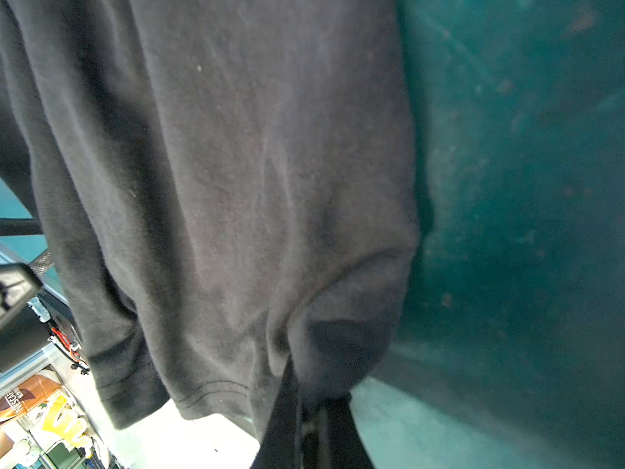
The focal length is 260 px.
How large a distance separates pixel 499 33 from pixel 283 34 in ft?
0.131

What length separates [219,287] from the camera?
0.326ft

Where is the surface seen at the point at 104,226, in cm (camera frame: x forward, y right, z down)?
(9.2, -7.6, -0.3)

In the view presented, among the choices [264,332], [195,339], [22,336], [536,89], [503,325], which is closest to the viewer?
[536,89]

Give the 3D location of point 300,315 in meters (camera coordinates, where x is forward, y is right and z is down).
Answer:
(0.079, -0.004, 0.022)

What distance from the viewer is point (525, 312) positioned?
0.066 metres

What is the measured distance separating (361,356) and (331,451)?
0.023 metres

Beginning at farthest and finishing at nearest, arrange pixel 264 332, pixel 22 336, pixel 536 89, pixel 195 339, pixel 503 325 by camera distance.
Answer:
pixel 22 336
pixel 195 339
pixel 264 332
pixel 503 325
pixel 536 89

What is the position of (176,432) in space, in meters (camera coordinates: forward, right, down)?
(0.258, -0.133, 0.181)

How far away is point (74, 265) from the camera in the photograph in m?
0.116

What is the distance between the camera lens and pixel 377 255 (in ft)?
0.227

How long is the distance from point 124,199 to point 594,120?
115 mm

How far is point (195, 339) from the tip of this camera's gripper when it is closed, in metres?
0.051

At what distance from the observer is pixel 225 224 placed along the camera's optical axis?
80 millimetres

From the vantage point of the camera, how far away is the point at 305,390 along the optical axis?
0.075 m

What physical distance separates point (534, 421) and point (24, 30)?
0.177 m

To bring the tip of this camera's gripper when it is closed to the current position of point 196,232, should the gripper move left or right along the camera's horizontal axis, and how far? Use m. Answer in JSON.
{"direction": "left", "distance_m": 0.032}

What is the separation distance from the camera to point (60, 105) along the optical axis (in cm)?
7.6

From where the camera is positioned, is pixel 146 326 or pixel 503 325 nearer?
pixel 503 325

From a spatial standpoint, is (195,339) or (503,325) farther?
(195,339)

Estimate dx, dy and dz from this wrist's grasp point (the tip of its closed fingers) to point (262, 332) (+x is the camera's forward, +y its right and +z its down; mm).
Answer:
(1, -12, -12)

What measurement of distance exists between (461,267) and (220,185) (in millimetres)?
67

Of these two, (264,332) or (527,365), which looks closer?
(527,365)

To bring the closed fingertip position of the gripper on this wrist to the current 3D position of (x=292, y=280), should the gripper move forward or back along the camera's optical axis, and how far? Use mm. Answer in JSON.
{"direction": "back", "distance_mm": 20}

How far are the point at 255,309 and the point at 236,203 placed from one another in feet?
0.124

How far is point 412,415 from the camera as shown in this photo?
98 mm

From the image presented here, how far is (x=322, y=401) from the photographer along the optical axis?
7.7 cm
